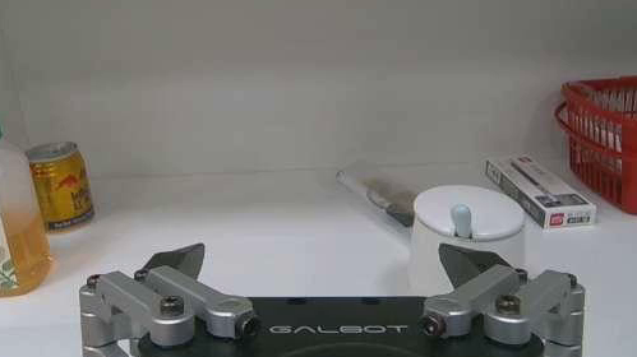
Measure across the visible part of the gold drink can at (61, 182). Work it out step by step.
Real span ≈ 9.6 cm
Edges: (52, 144), (72, 225)
Span in pixels = √((72 − 52)² + (225 − 144)²) = 83 px
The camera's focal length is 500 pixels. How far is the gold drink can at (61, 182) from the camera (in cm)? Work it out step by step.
Depth = focal length × real span / span in pixels = 500 × 9.6 / 83 = 57.8 cm
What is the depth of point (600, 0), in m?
0.636
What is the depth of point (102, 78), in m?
0.670
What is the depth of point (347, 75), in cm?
66.9
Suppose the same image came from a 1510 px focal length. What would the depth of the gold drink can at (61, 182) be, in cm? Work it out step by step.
Depth = focal length × real span / span in pixels = 1510 × 9.6 / 83 = 174.7 cm
